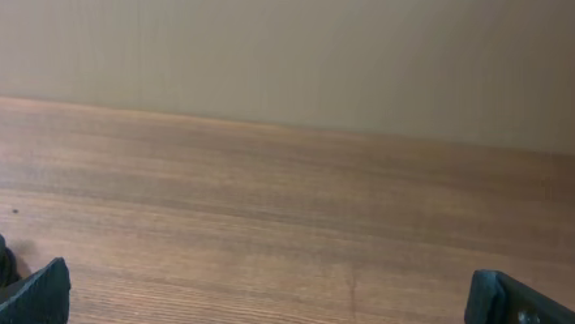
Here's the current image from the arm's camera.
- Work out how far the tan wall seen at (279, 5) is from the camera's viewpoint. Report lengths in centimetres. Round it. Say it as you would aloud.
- fifty-six centimetres
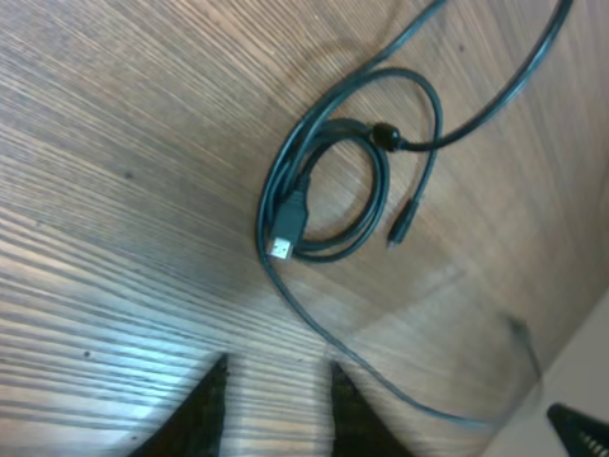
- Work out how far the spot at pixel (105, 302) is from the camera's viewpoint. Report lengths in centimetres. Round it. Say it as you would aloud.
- twenty-three centimetres
